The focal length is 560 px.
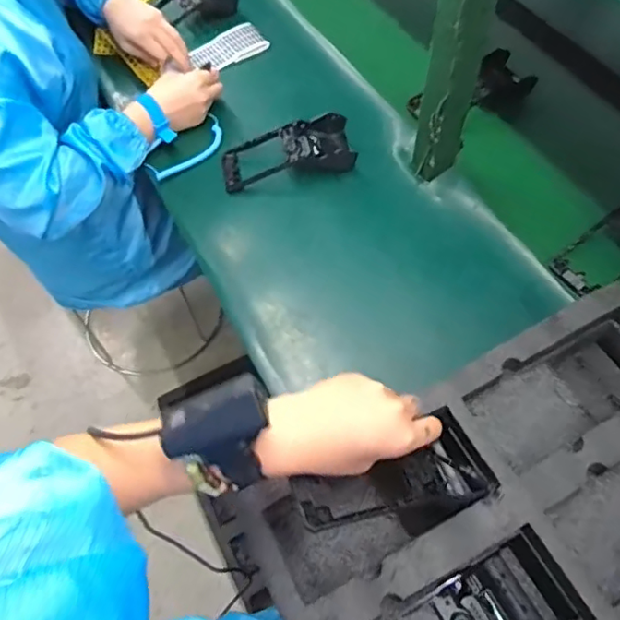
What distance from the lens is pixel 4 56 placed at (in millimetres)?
644

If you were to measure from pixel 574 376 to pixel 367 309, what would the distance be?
0.24 m

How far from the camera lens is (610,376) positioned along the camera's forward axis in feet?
1.93

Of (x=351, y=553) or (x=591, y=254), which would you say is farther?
(x=591, y=254)

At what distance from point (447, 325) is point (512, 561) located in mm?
266

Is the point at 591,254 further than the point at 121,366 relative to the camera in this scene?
No

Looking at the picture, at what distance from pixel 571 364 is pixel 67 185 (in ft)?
2.14

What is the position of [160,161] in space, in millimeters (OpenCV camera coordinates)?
(-214, -212, 803)

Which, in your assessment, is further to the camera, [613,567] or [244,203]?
[244,203]

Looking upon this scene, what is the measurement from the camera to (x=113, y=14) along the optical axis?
834 mm

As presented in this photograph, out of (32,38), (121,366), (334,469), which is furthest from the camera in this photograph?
(121,366)

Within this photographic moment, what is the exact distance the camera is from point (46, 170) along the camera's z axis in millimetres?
712

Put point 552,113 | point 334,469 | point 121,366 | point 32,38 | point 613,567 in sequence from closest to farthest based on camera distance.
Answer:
point 334,469 → point 613,567 → point 32,38 → point 552,113 → point 121,366

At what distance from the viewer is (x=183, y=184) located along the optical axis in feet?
2.52

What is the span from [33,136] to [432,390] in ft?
1.89

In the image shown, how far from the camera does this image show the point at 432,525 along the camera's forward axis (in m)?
0.47

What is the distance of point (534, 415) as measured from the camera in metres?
0.52

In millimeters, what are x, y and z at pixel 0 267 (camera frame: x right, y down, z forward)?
(-884, -123, 1600)

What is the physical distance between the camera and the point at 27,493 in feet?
1.10

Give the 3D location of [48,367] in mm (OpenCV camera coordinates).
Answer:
(-675, 149, 1446)

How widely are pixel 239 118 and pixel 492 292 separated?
453 millimetres

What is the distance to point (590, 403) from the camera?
0.58 metres

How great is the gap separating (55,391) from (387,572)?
121.4cm
